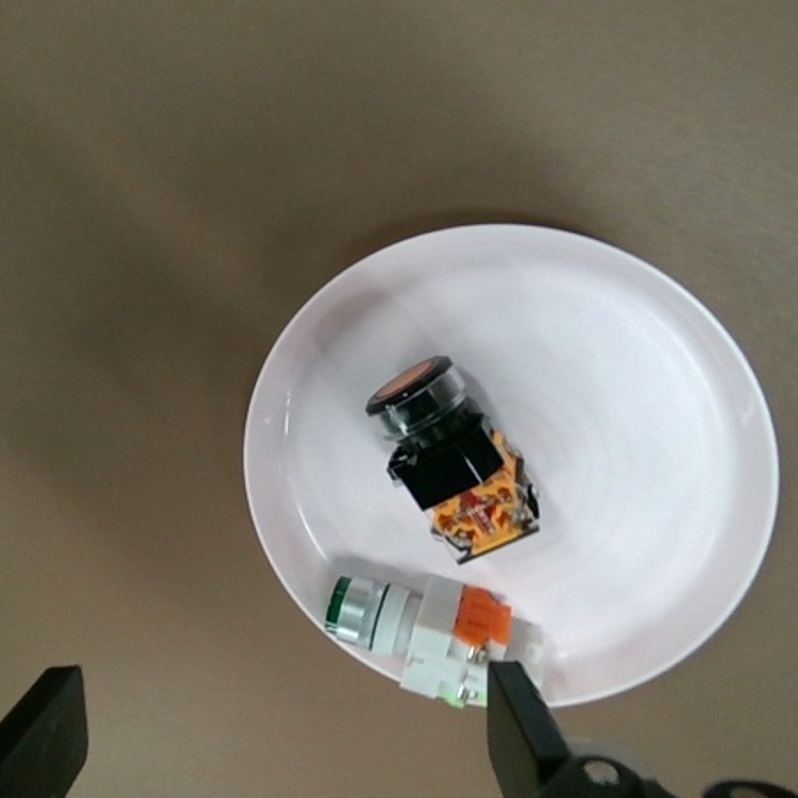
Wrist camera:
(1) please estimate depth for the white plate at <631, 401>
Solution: Approx. 234 millimeters
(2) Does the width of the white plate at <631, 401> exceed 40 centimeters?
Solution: Nope
